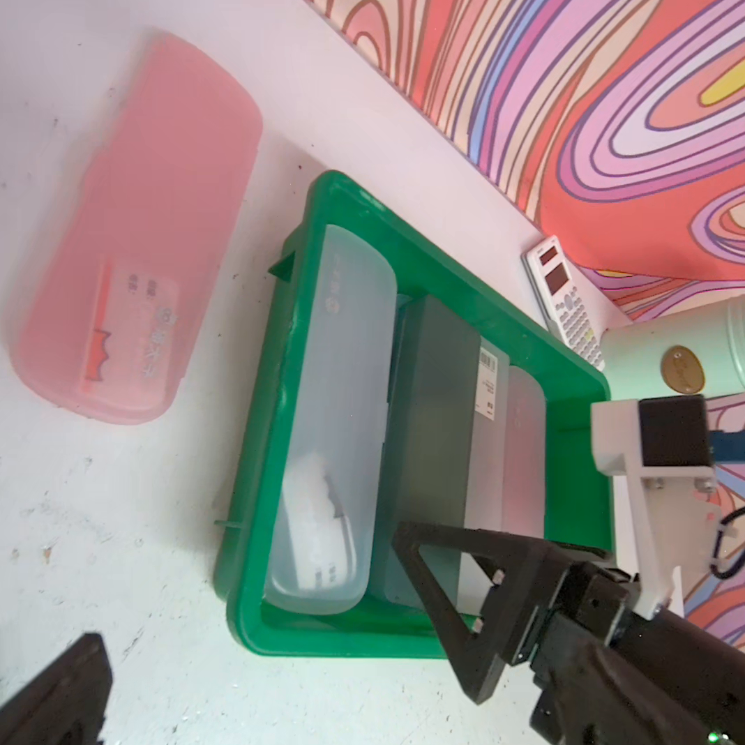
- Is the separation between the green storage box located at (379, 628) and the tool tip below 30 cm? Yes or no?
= yes
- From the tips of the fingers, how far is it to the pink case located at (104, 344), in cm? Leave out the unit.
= 18.5
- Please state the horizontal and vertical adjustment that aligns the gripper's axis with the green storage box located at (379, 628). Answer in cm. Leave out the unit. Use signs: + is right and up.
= [2.5, -12.9]
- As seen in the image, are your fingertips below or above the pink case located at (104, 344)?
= below
